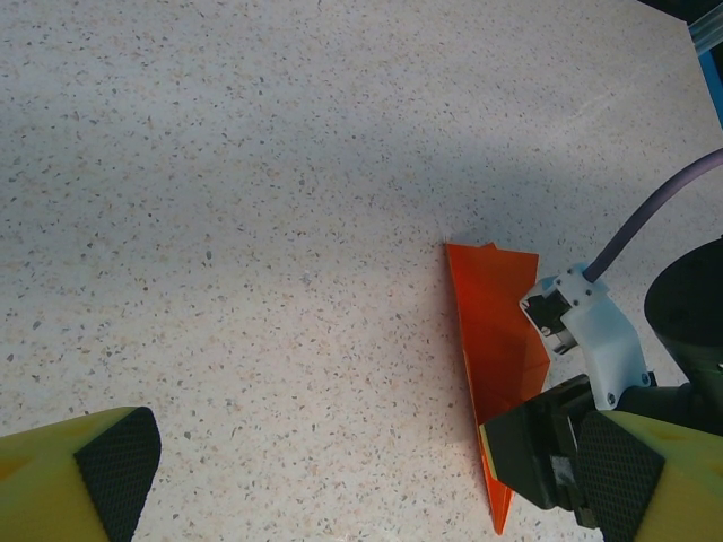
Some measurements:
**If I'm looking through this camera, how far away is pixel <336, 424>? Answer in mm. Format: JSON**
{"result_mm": 278}

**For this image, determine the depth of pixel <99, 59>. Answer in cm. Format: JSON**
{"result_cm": 27.6}

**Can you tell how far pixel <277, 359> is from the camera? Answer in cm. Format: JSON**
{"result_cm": 27.3}

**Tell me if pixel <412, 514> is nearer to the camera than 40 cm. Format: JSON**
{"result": true}

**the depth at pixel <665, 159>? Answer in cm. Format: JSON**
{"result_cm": 54.1}

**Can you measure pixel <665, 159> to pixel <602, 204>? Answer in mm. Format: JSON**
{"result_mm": 164}

